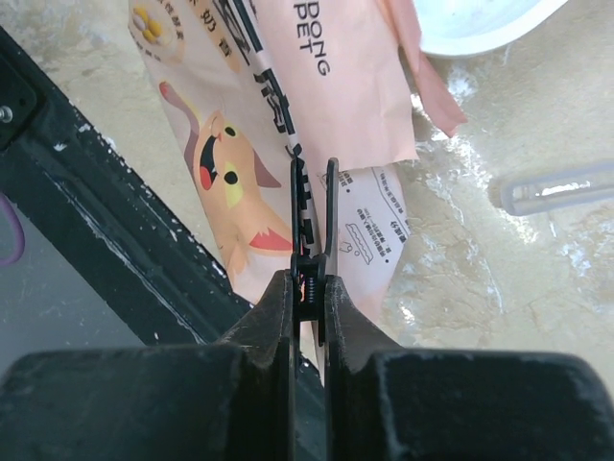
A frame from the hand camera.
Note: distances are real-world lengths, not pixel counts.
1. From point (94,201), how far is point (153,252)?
Approx. 7.0 centimeters
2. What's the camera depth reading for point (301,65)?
Approx. 17.7 centimeters
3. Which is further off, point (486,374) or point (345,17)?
Point (345,17)
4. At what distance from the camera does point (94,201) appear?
Approx. 33.4 centimeters
